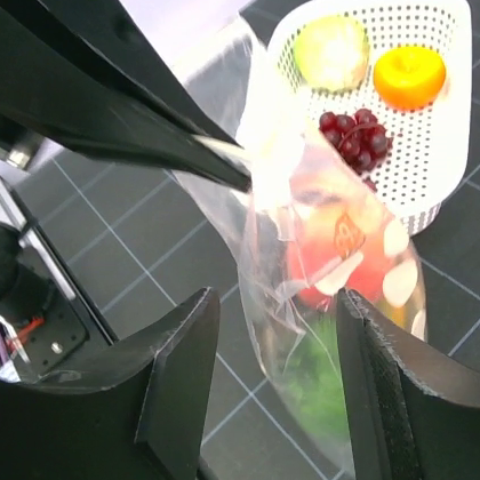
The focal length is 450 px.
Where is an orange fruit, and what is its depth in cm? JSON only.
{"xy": [410, 73], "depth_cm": 52.3}
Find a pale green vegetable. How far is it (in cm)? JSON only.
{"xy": [332, 45], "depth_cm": 54.8}
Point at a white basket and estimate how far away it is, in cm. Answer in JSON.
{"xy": [423, 168], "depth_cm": 51.3}
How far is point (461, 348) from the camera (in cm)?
40.5
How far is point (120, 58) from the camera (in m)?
0.140
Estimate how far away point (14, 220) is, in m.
0.654
